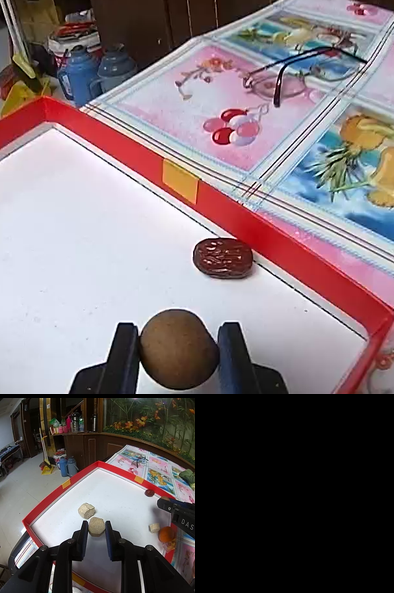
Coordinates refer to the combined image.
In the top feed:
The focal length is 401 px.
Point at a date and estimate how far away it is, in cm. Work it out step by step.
Location: (222, 258)
Endpoints: (192, 258), (254, 258)
Apparent size = 254 - 192 = 62 px
Physical size ≈ 2.8 cm
Depth = focal length * physical size / apparent size = 401 * 2.8 / 62 = 18.1 cm
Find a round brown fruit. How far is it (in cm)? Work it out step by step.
Location: (177, 357)
Endpoints: (155, 315), (198, 385)
Apparent size = sqrt((198 - 155)^2 + (385 - 315)^2) = 82 px
Physical size ≈ 2.4 cm
Depth = focal length * physical size / apparent size = 401 * 2.4 / 82 = 11.7 cm
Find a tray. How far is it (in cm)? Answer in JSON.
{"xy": [309, 256], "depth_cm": 16.7}
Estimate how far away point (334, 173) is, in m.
0.240
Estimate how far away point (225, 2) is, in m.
1.226
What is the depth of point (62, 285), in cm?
19.3
